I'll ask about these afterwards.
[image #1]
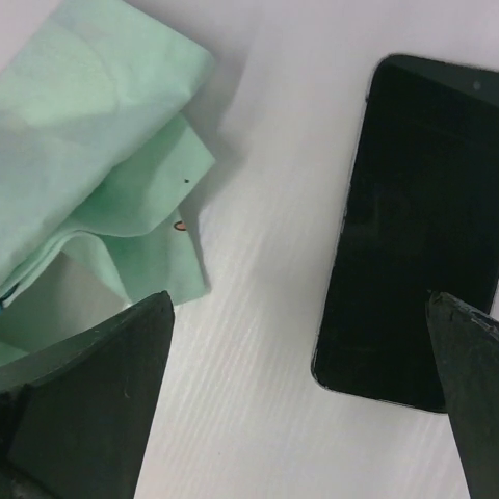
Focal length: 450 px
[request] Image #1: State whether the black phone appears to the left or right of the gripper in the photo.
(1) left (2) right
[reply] 2
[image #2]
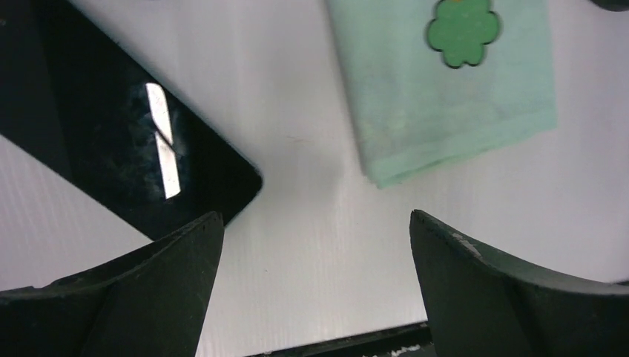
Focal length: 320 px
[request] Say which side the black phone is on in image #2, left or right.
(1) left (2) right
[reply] 1
